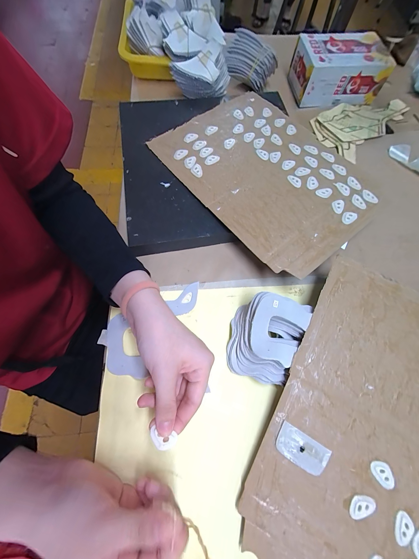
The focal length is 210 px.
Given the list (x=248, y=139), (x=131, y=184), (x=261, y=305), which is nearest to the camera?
(x=261, y=305)

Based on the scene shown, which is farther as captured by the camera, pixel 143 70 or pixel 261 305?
pixel 143 70

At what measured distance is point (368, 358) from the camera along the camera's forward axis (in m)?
0.239

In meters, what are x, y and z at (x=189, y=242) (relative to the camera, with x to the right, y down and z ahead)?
(-0.028, -0.053, 0.306)

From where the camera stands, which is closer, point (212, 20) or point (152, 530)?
point (152, 530)

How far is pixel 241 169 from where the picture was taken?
1.093 feet

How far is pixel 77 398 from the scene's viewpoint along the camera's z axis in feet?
1.342

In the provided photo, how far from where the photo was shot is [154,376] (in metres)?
0.192

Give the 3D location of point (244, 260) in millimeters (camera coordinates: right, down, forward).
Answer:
(51, -27, 309)

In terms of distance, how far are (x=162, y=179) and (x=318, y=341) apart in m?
0.309

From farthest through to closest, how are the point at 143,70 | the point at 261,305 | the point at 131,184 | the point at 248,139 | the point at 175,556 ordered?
the point at 143,70
the point at 248,139
the point at 131,184
the point at 261,305
the point at 175,556

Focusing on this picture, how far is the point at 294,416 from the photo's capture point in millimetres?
226

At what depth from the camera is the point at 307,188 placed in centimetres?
32.0

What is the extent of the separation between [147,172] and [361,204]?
321 millimetres

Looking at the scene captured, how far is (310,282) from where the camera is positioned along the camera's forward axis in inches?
12.14

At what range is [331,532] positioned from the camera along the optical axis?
20.1 cm

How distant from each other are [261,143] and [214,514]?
1.588 ft

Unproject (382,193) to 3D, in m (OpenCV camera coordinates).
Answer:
(0.258, -0.128, 0.318)

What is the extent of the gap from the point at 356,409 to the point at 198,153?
399 mm

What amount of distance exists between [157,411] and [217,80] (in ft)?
1.656

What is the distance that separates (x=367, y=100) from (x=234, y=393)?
577 millimetres

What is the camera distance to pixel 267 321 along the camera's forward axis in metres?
0.244

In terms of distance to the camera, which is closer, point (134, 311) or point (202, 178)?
point (134, 311)
